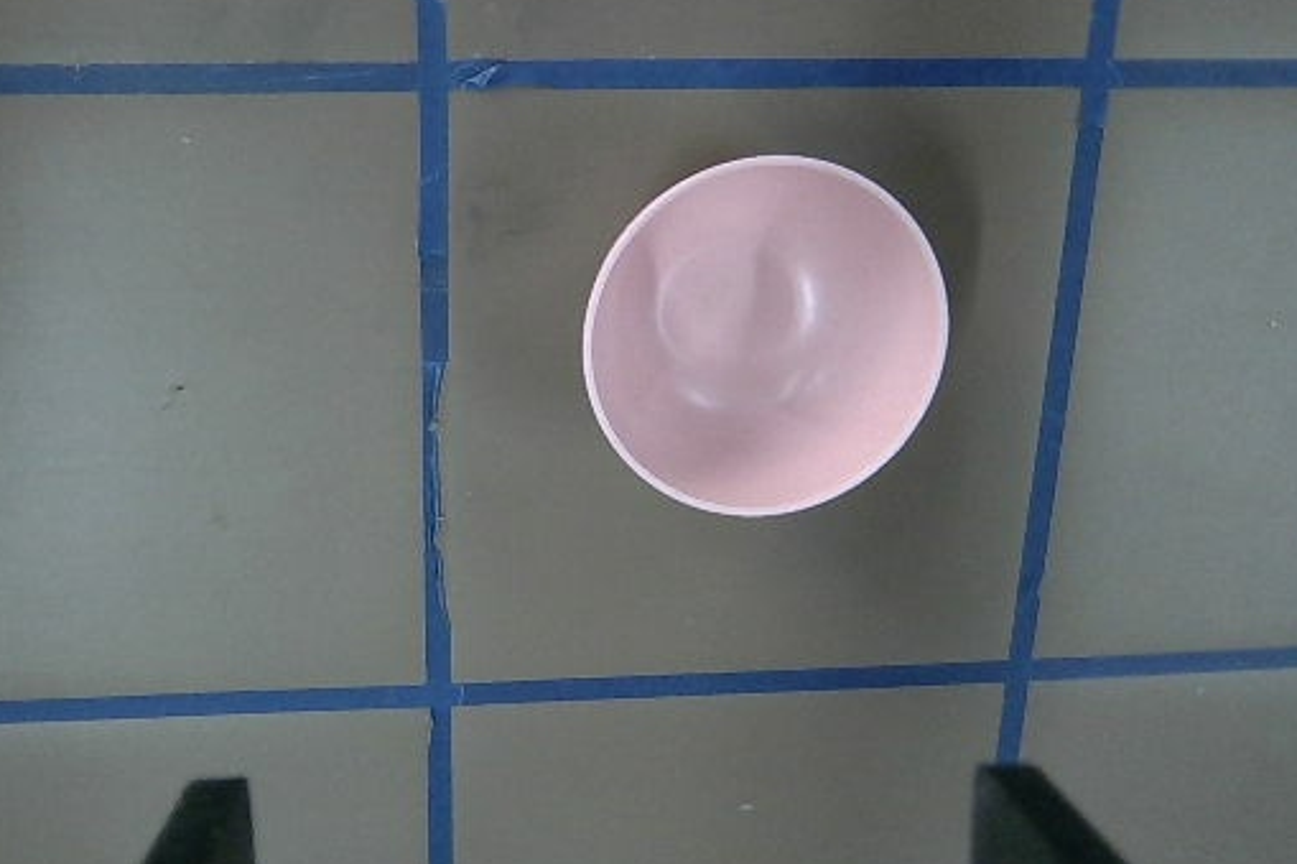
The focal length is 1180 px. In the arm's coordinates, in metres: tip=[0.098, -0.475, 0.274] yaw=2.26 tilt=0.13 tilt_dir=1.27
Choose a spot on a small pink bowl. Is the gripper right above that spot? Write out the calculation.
Small pink bowl: at (770, 304)
Spot straight below the gripper: (499, 369)
Error right in the picture ≈ 0.097 m
Error up in the picture ≈ 0.022 m
Picture right, in the arm's axes = (cos(yaw), sin(yaw)) = (cos(2.26), sin(2.26)) = (-0.636, 0.772)
Picture up, in the arm's axes = (-sin(yaw), cos(yaw)) = (-0.772, -0.636)
Move = error right × picture right + error up × picture up = 0.097 × (-0.636, 0.772) + 0.022 × (-0.772, -0.636) = (-0.079, 0.061) m
Target = tip + move = (0.098, -0.475) + (-0.079, 0.061) = (0.019, -0.414) m
Distance to move = √((-0.079)² + 0.061²) = 0.100 m
Lined up (within 0.02 m)? 0.100 ≥ 0.02, so no
